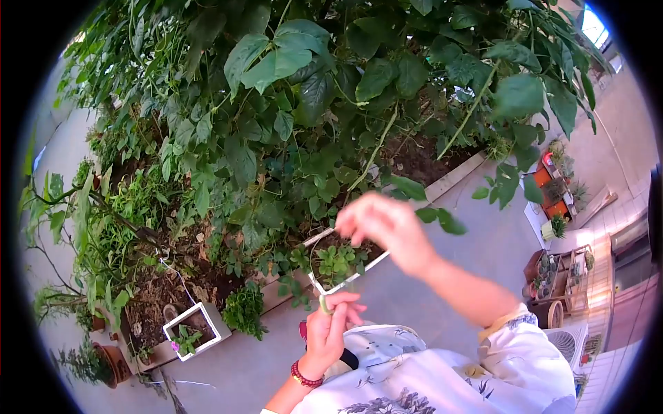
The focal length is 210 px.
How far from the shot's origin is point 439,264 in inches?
10.15

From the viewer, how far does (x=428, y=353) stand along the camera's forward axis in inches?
10.30

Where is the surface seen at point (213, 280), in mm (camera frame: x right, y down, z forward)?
(-871, 425, 1200)

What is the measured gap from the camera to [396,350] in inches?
15.48

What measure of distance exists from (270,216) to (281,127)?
0.412m

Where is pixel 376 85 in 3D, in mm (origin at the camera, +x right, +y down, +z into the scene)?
(57, -216, 296)

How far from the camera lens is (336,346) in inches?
10.65

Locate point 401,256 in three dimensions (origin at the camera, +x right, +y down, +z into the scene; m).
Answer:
(0.072, 0.047, 0.248)

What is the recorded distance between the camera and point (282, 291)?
3.725ft

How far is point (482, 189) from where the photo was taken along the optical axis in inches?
15.33

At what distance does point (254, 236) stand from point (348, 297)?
0.494m

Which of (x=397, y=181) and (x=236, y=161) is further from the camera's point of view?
(x=397, y=181)

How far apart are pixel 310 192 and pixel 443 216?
1.565 feet

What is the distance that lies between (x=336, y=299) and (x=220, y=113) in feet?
1.487

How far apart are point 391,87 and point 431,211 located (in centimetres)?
30.6

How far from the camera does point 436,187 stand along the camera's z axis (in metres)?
1.665

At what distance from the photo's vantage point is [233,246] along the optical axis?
4.190 feet

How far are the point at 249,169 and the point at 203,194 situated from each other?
0.148m

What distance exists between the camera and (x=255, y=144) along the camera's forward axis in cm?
52.3
